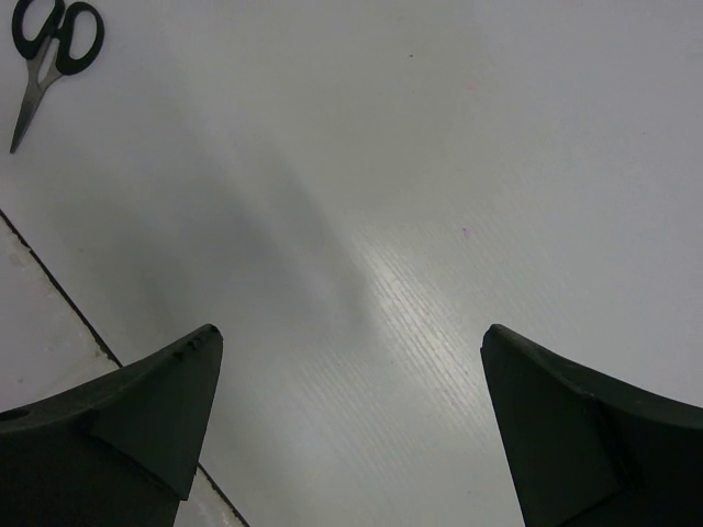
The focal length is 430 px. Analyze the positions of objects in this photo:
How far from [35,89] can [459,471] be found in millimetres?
415

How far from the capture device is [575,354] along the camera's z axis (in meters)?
0.334

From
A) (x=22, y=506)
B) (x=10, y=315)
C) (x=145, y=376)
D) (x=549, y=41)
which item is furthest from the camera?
(x=549, y=41)

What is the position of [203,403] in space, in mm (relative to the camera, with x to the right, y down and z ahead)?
(-46, 41, 130)

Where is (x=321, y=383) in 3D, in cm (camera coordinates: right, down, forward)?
(-2.6, 8.7, 32.0)

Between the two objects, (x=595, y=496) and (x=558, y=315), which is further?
(x=558, y=315)

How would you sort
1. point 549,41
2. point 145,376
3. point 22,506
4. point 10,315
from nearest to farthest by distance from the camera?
1. point 22,506
2. point 145,376
3. point 10,315
4. point 549,41

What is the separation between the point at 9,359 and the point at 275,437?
19.4 centimetres

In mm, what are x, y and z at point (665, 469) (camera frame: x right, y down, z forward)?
(44, 29, 62)

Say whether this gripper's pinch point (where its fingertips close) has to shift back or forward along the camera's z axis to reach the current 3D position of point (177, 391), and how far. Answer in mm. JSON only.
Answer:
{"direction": "back", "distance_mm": 39}

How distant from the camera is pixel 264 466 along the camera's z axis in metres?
0.317

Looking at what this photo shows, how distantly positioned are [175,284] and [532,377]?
0.269 metres

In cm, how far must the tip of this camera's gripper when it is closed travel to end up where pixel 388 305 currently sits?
17.6

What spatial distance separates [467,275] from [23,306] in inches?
12.57

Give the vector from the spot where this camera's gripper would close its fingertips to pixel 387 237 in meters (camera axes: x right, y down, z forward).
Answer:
(0.024, -0.045, 0.173)

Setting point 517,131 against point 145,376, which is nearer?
point 145,376

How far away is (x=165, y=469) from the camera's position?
10.3cm

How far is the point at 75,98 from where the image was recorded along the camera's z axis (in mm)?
303

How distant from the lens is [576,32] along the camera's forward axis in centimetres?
33.0

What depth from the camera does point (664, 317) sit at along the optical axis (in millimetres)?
339

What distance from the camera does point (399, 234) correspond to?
322mm

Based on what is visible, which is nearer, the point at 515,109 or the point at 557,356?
the point at 557,356

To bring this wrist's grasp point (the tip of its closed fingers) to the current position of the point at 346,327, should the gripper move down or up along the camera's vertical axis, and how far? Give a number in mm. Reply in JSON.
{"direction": "down", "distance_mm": 22}

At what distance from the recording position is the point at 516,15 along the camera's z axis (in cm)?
32.6

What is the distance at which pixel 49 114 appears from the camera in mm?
302

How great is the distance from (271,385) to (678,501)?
0.928 ft

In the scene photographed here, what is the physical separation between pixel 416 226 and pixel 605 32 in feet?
0.698
